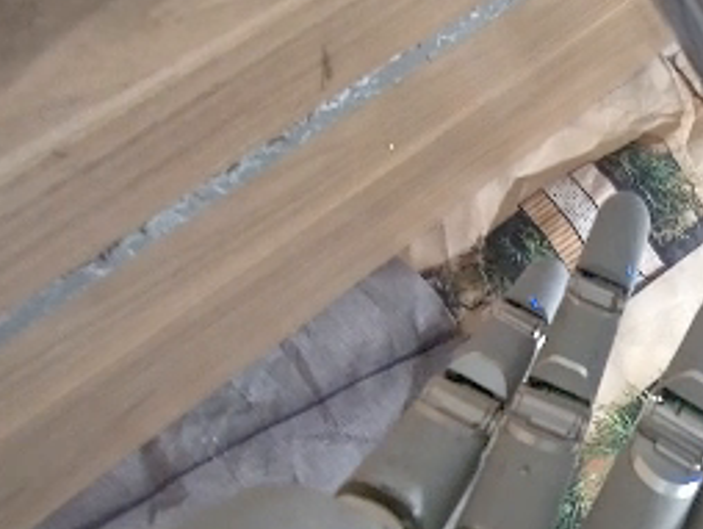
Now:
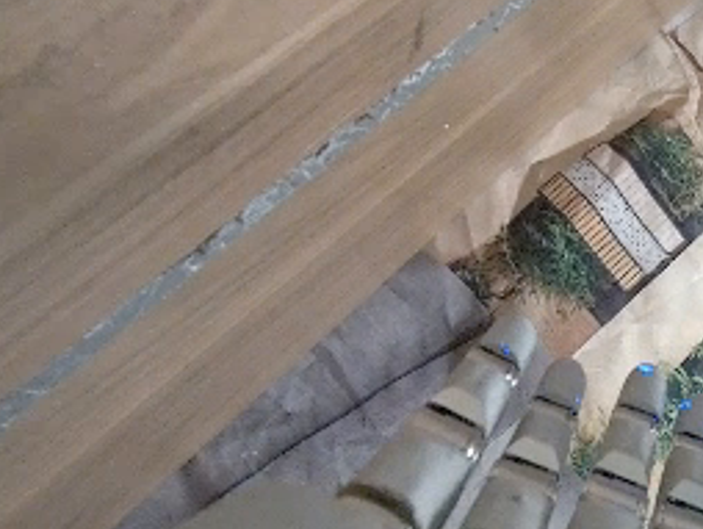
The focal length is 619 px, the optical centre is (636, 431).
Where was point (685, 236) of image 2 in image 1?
[664, 261]
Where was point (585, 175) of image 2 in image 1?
[567, 194]
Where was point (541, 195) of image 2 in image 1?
[520, 210]
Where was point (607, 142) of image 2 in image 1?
[593, 162]
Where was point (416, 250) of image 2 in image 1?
[390, 255]
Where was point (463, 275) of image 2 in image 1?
[434, 283]
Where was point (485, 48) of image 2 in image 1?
[421, 76]
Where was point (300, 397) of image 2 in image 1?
[264, 388]
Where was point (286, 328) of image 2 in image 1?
[239, 324]
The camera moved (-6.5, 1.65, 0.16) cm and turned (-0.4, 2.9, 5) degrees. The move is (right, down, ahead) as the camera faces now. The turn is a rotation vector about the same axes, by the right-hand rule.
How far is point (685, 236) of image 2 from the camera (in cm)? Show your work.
Same point in image 1: (664, 261)
Lens distortion: small, but non-square pixels can throw off triangulation
Depth ≈ 60.1 cm
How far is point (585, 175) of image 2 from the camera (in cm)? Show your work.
Same point in image 1: (567, 194)
Lens distortion: small, but non-square pixels can throw off triangulation
Depth ≈ 57.4 cm
